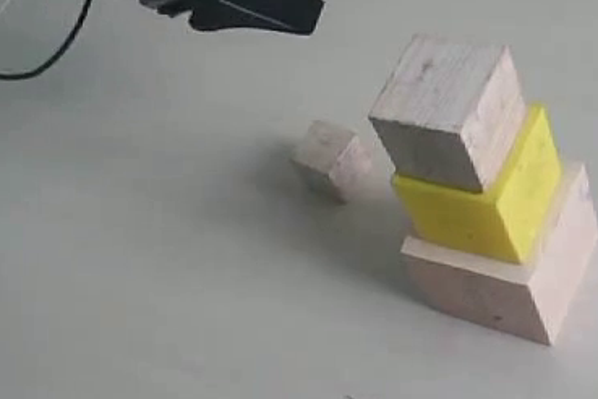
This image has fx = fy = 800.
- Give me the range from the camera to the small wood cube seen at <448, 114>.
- 35.0 cm.
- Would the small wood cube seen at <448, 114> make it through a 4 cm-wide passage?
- No.
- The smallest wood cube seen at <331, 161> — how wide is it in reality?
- 5.3 cm.
